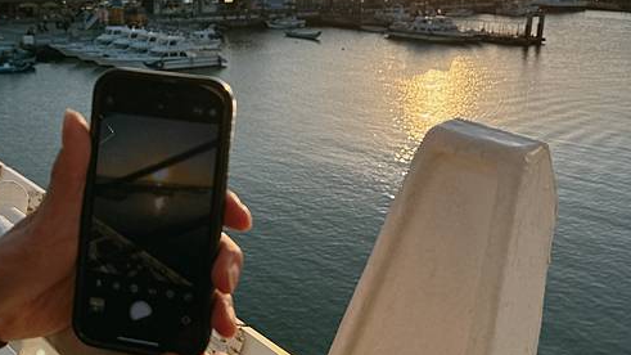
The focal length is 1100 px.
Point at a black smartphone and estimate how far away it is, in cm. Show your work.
Pixel: (153, 212)
Edge pixels: (138, 351), (166, 73)
Size in the image = √((166 − 138)² + (351 − 73)²) = 279 px
True size ≈ 14.8 cm
Distance from the camera = focal length × true size ÷ size in the image = 1100 × 14.8 ÷ 279 = 58.4 cm
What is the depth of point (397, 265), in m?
0.582
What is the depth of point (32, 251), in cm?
58.5
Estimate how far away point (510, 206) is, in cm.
57.7
